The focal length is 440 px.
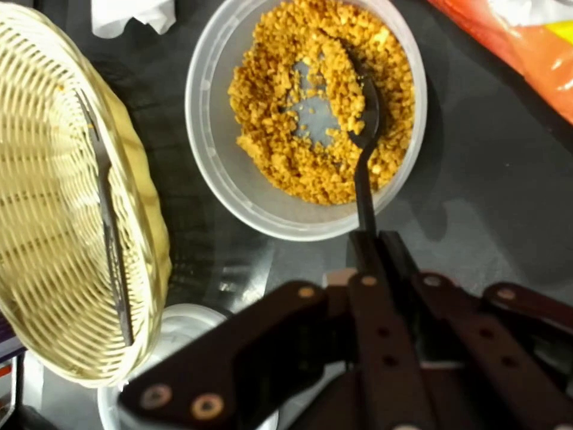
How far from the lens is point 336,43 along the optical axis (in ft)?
0.666

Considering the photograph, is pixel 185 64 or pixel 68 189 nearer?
pixel 185 64

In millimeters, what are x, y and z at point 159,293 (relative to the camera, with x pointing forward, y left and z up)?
(249, 72, -44)

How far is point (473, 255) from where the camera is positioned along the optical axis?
212mm

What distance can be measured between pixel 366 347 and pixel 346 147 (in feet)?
0.454

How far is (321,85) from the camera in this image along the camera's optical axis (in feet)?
0.708

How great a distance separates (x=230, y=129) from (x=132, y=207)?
0.216ft

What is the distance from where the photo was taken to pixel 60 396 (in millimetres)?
405

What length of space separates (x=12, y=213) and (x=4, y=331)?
82 millimetres

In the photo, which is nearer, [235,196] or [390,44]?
[390,44]

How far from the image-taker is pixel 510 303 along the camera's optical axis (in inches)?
4.46

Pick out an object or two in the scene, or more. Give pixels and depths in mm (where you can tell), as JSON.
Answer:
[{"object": "dark fork", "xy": [109, 226], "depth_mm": 284}, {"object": "black spoon", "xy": [366, 173]}, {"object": "round clear plastic tub", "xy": [280, 218]}, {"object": "wicker basket", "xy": [5, 197], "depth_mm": 318}]

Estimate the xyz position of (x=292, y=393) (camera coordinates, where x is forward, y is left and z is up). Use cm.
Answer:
(11.5, -0.2, -4.7)

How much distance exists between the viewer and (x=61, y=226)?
33.5 cm

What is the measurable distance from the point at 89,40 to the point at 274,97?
157 millimetres

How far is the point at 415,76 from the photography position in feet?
0.606

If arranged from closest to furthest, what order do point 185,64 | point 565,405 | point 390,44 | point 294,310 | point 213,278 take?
point 565,405 → point 294,310 → point 390,44 → point 185,64 → point 213,278

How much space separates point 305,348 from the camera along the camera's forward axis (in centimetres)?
12.0
